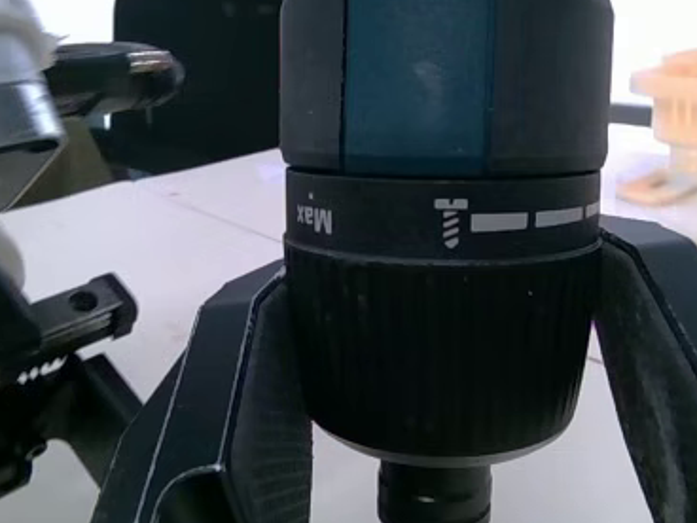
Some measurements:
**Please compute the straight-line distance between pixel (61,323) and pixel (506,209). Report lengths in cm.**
11 cm

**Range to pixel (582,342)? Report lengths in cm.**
9 cm

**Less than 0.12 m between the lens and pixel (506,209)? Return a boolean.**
True

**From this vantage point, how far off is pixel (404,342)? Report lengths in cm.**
8 cm

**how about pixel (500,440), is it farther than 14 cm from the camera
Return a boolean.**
False

